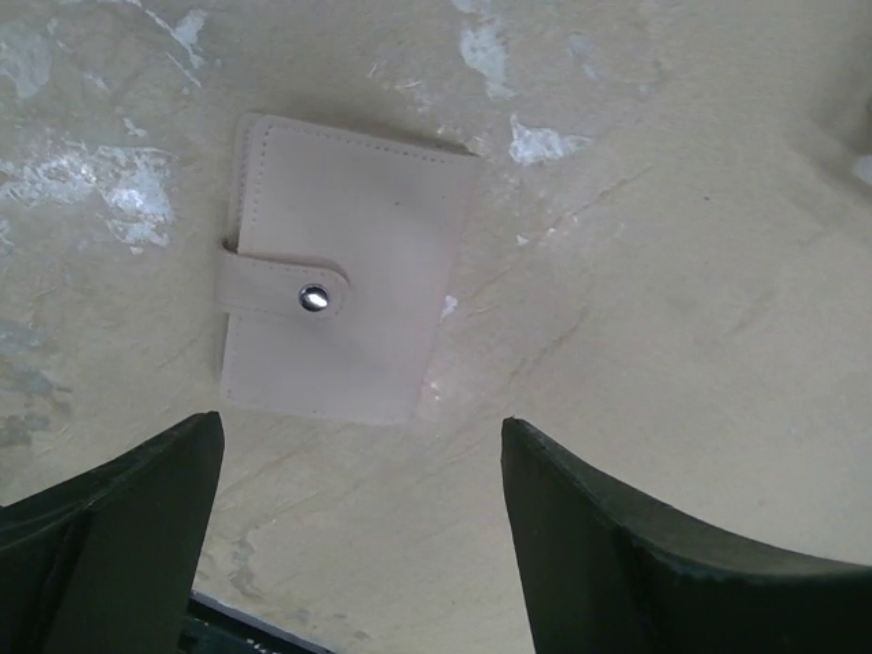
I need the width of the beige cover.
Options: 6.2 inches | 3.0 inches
3.0 inches
